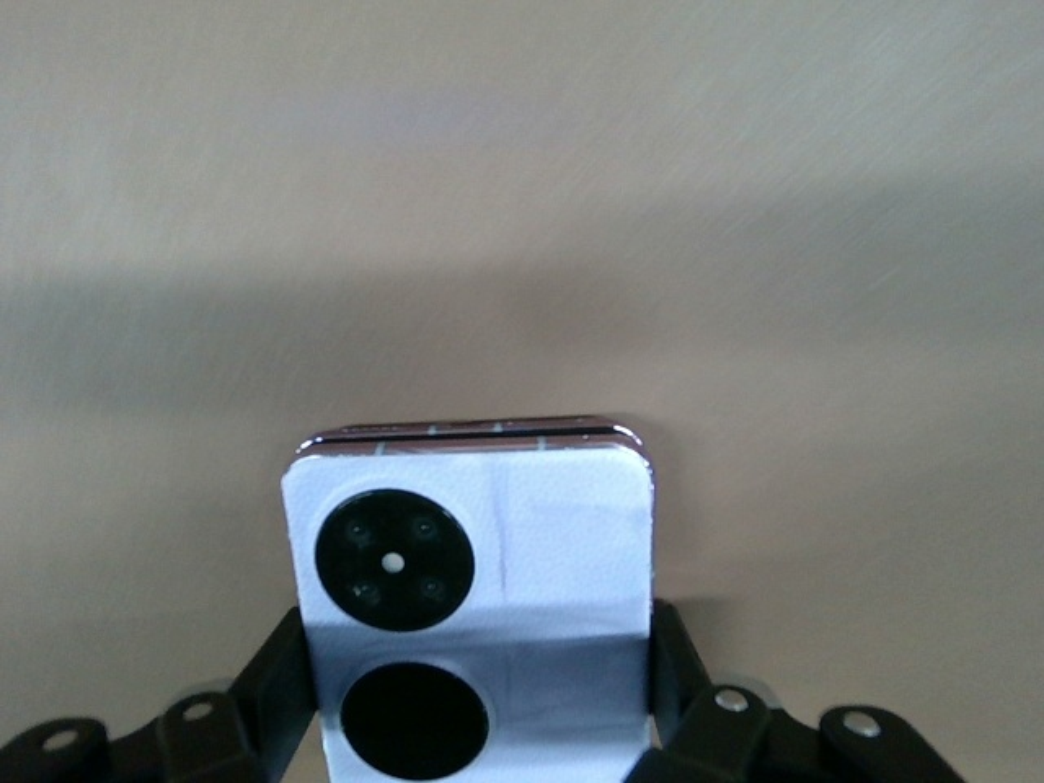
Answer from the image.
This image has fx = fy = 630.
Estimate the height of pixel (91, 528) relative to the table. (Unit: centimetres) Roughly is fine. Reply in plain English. It's 0 centimetres up.
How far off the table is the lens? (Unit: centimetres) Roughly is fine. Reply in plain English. It's 13 centimetres up.
